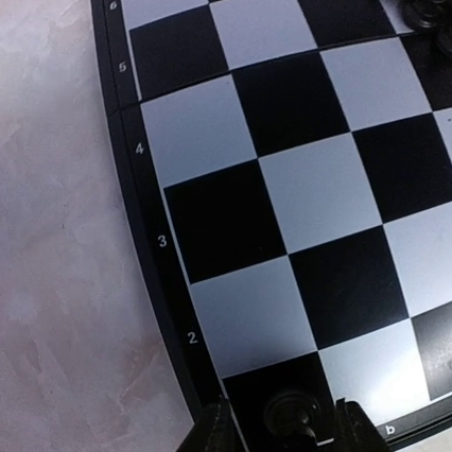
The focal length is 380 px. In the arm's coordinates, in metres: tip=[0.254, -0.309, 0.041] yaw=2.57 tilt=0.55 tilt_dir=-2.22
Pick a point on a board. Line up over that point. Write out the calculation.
Board: at (360, 232)
Spot straight below the gripper: (280, 401)
Offset right in the picture ≈ 0.027 m
Offset up in the picture ≈ 0.053 m
Picture right, in the arm's axes = (cos(yaw), sin(yaw)) = (cos(2.57), sin(2.57)) = (-0.841, 0.541)
Picture up, in the arm's axes = (-sin(yaw), cos(yaw)) = (-0.541, -0.841)
Move = offset right × picture right + offset up × picture up = 0.027 × (-0.841, 0.541) + 0.053 × (-0.541, -0.841) = (-0.051, -0.030) m
Goal = tip + move = (0.254, -0.309) + (-0.051, -0.030) = (0.203, -0.339) m
Length of the move = √((-0.051)² + (-0.030)²) = 0.059 m
Lined up before moving (within 0.02 m)? 0.059 ≥ 0.02, so no
